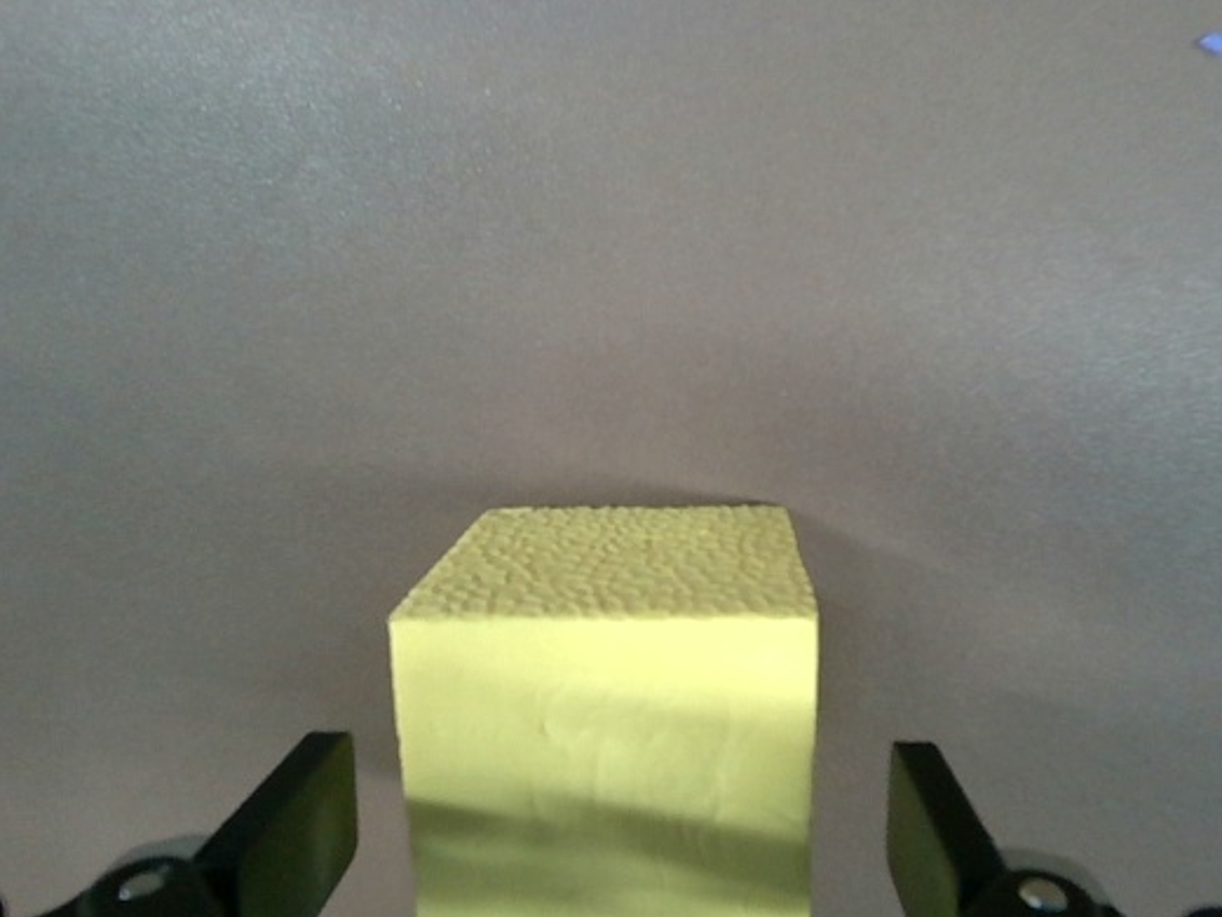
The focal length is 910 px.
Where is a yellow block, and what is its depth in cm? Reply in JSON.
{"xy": [608, 667], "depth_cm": 12.5}
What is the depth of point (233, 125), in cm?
17.0
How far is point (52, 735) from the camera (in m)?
0.195
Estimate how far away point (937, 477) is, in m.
0.178
